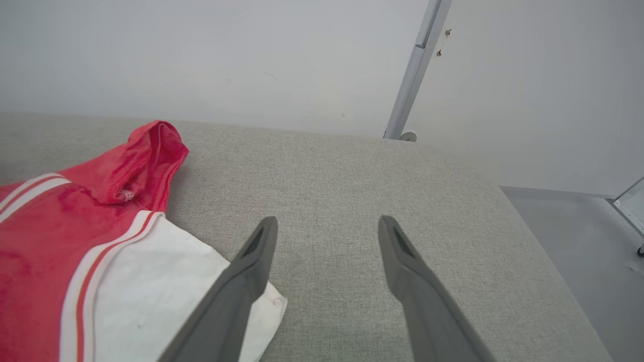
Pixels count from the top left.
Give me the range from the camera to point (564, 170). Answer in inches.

about 28 inches

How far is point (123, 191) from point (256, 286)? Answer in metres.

about 0.18 metres

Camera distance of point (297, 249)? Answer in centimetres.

about 22 centimetres

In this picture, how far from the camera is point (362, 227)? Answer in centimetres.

about 25 centimetres

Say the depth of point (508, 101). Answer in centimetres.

about 56 centimetres

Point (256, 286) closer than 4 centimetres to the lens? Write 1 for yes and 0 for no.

0

